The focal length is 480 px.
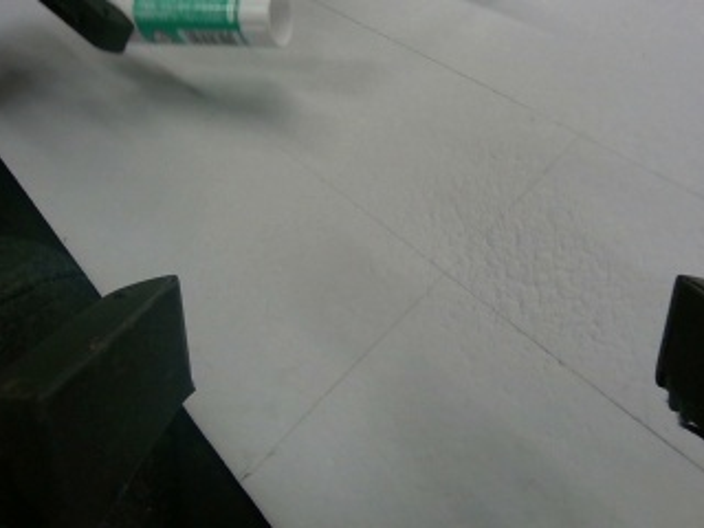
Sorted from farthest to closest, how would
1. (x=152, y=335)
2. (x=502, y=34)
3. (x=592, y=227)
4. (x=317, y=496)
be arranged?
(x=502, y=34)
(x=592, y=227)
(x=317, y=496)
(x=152, y=335)

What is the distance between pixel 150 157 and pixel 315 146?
0.300ft

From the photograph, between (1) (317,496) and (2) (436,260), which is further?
(2) (436,260)

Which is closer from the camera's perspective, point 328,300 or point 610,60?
point 328,300

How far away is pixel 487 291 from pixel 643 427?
0.07 metres

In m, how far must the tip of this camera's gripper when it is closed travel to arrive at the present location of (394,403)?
0.08

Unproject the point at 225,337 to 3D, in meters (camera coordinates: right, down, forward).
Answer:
(-0.052, 0.030, 0.200)

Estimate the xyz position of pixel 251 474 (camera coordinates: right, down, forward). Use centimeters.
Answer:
(-3.5, 7.5, 17.2)

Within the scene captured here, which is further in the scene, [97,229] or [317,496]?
[97,229]

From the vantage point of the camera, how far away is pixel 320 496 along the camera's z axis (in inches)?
6.45

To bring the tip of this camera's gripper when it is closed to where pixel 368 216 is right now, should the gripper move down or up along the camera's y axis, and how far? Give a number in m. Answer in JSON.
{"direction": "up", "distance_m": 0.027}

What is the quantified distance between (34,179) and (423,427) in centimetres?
24.7

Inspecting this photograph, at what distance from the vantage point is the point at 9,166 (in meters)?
0.28

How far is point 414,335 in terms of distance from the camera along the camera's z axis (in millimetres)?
183

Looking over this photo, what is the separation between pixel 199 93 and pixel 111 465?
0.25m

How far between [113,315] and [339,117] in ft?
0.63

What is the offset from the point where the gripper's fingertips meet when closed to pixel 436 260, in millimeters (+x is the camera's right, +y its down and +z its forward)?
(20, -8, 85)

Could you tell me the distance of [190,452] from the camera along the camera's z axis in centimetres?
18.1

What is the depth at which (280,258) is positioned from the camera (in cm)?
21.2

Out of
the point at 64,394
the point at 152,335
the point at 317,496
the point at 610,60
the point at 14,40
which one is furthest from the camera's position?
the point at 14,40

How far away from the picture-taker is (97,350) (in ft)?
0.21

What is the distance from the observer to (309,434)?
174 millimetres

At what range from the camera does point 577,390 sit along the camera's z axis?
162 mm

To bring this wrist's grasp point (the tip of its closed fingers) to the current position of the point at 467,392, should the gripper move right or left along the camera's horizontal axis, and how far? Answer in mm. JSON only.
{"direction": "right", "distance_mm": 27}

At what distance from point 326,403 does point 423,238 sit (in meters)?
0.08

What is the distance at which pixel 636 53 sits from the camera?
227 millimetres

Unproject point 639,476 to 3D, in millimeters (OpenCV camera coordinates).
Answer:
(91, 67, 146)
